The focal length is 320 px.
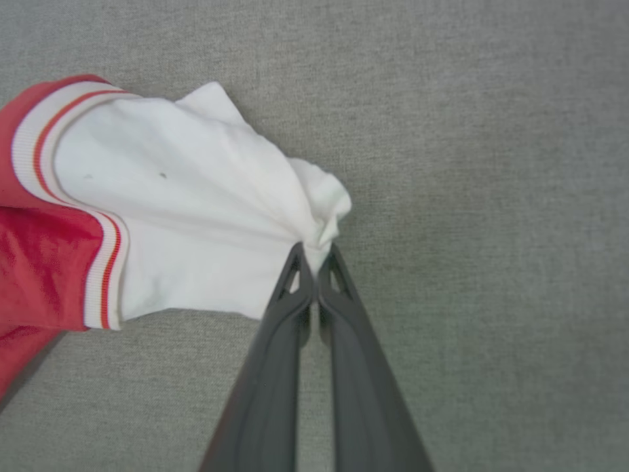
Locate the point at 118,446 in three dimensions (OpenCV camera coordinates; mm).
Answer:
(-105, 113, 166)

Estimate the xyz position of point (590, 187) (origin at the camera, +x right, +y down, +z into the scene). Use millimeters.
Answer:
(119, -21, 134)

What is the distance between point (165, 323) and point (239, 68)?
0.13 metres

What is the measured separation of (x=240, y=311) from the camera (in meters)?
0.15

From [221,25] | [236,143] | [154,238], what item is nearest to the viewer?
[236,143]

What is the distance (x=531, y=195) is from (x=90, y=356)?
0.754 feet

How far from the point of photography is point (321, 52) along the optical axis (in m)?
0.15

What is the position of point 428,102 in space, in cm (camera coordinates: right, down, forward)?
(5.2, -6.1, 14.5)

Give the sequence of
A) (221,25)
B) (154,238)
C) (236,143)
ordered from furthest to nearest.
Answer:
(221,25)
(154,238)
(236,143)

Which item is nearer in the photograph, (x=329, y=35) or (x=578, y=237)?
(x=578, y=237)

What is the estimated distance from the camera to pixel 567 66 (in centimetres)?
14.0

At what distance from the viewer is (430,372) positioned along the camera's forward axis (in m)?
0.14

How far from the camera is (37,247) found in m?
0.14

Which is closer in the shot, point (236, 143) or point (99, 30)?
point (236, 143)

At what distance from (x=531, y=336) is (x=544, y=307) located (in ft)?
0.04

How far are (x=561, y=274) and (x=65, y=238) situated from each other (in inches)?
8.71

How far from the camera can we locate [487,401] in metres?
0.14

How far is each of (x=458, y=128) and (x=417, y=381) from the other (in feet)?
0.37

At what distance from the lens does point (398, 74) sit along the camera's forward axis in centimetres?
14.8

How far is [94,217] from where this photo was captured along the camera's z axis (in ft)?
0.47

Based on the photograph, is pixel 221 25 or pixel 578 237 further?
pixel 221 25

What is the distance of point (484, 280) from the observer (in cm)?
13.7

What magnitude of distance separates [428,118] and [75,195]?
155mm
